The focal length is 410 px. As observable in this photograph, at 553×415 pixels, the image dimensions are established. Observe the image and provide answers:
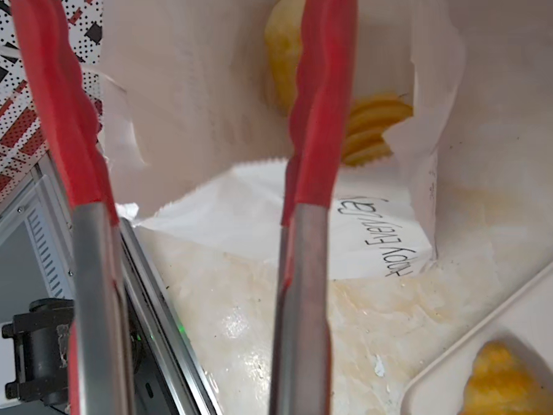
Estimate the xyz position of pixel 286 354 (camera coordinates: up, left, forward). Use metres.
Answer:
(-0.024, -0.001, 0.073)

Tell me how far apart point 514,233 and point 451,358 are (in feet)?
0.334

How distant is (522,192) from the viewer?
36.3 centimetres

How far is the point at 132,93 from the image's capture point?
19.6cm

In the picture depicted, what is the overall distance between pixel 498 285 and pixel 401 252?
126 mm

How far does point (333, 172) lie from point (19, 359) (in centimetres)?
34.1

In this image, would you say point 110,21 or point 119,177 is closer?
point 119,177

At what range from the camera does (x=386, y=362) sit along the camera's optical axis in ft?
1.197

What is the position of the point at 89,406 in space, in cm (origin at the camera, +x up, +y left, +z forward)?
(-3.1, 3.2, 6.4)

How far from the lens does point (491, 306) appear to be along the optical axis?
0.351m

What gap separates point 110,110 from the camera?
0.603 ft

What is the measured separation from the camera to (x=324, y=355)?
0.242 ft

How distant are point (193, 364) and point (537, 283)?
303 millimetres

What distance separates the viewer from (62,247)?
0.516 meters

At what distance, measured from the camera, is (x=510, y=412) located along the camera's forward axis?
29.7cm

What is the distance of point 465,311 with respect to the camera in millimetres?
356

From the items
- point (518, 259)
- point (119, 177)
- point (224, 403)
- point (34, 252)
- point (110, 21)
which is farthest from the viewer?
point (34, 252)

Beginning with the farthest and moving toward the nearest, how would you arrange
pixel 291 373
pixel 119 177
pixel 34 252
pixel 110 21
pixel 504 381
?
1. pixel 34 252
2. pixel 504 381
3. pixel 110 21
4. pixel 119 177
5. pixel 291 373

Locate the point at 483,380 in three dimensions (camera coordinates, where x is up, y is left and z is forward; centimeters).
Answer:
(-11.3, -13.9, 31.5)

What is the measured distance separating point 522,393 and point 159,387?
12.26 inches

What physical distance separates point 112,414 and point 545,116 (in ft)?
1.292

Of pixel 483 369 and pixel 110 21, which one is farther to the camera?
pixel 483 369

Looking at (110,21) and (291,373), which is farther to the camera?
(110,21)
